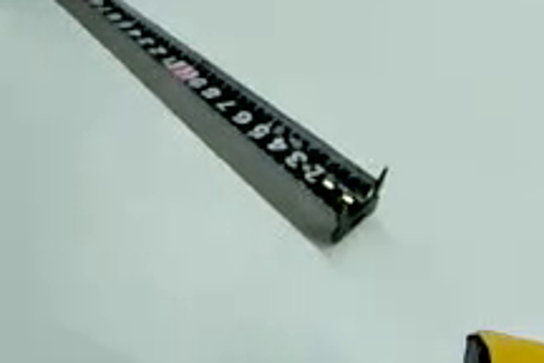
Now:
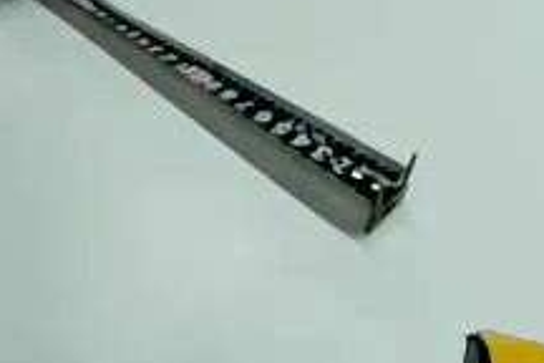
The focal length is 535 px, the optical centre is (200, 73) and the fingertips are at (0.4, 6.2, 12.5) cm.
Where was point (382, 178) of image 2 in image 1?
[351, 191]
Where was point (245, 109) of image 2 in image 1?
[226, 109]
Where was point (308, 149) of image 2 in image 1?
[283, 154]
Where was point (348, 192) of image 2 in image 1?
[318, 202]
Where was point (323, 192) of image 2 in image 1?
[295, 200]
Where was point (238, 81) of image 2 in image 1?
[222, 79]
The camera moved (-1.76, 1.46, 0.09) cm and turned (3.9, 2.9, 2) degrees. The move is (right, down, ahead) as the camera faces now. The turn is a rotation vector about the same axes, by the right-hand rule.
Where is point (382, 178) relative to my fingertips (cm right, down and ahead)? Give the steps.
Same point in image 1: (351, 191)
Lens distortion: large, but it has little effect on this depth
Corrected for the turn = (351, 191) rotated by (-3.9, -2.9, -2) degrees = (329, 223)
Shift in x = 329 - 382 = -53 px
Pixels from centre = 329 - 200 = 129 px
Depth = (focal length × move right - pixels from centre × move ahead) / shift = (535 × (-1.76) - 129 × 0.09) / (-53) = (-941.6 - 11.61) / (-53) = -953.21 / (-53) = 18.0 cm
Right of the camera ≈ 6.5 cm
Down from the camera ≈ 3.8 cm
From the fingertips = (right, down, depth) - fingertips = (6.5, 3.8, 18.0) - (0.4, 6.2, 12.5) = (6.1, -2.4, 5.5) cm
Would the fingertips close on that exact spot? no
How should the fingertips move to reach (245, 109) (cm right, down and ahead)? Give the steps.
Same point in image 1: (226, 109)
Lens distortion: small
Corrected for the turn = (226, 109) rotated by (-3.9, -2.9, -2) degrees = (201, 145)
Shift in x = 201 - 245 = -44 px
Pixels from centre = 201 - 200 = 1 px
Depth = (focal length × move right - pixels from centre × move ahead) / shift = (535 × (-1.76) - 1 × 0.09) / (-44) = (-941.6 - 0.09) / (-44) = -941.69 / (-44) = 21.4 cm
Right of the camera = (x - centre x) × depth / focal length = (245 - 200) × 21.4 / 535 = 1.8 cm
Down from the camera = (y - centre y) × depth / focal length = (109 - 73) × 21.4 / 535 = 1.4 cm
From the fingertips = (right, down, depth) - fingertips = (1.8, 1.4, 21.4) - (0.4, 6.2, 12.5) = (1.4, -4.8, 8.9) cm
Would the fingertips close on that exact spot? no
